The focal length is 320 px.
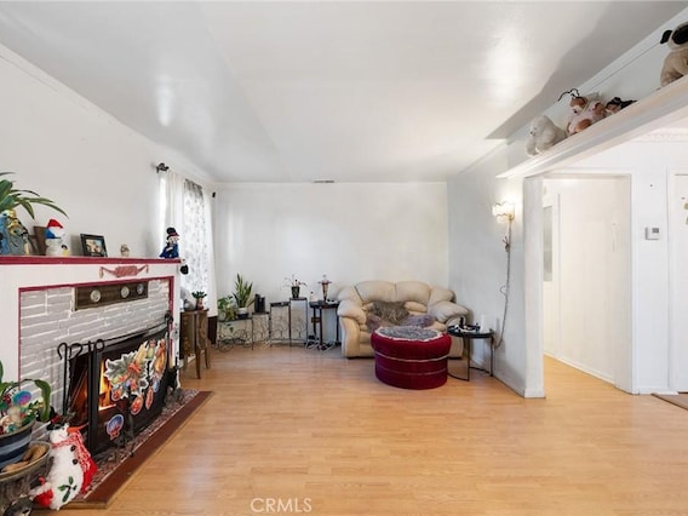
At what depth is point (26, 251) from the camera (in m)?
1.84

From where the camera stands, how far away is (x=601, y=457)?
2.23 m

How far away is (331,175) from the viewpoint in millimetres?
4939

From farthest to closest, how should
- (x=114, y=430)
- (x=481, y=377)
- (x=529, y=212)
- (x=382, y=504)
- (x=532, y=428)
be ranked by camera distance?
(x=481, y=377), (x=529, y=212), (x=532, y=428), (x=114, y=430), (x=382, y=504)

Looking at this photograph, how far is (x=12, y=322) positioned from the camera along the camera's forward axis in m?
1.63

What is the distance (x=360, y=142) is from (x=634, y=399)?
12.2ft

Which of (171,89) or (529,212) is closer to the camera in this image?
(171,89)

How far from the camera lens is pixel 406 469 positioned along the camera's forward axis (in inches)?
82.9

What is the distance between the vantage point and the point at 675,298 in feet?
10.6

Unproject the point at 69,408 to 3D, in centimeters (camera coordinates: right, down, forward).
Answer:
(-174, 95, 202)

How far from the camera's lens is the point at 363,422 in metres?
2.72

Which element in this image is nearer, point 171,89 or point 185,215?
point 171,89

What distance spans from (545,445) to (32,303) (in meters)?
3.44

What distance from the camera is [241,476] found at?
2042 millimetres

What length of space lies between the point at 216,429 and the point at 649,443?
10.8 feet

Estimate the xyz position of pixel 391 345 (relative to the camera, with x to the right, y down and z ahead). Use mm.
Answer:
(528, 970, 3575)

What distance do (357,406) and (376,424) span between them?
0.36 meters

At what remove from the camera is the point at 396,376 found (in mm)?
3507

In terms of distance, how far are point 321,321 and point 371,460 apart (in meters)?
3.11

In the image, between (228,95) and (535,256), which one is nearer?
(228,95)

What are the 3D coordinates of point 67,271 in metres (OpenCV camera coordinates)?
(-1.70, 0.09, 1.97)

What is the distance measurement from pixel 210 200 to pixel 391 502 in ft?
15.0

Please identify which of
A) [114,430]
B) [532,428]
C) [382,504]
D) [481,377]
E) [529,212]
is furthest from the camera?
[481,377]
